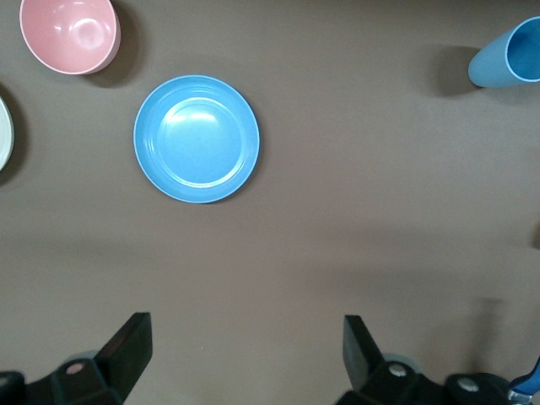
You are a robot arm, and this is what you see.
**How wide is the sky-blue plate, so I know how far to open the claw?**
0.198 metres.

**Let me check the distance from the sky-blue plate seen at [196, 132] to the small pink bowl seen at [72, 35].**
0.236 metres.

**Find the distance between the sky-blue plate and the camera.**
0.528 metres.

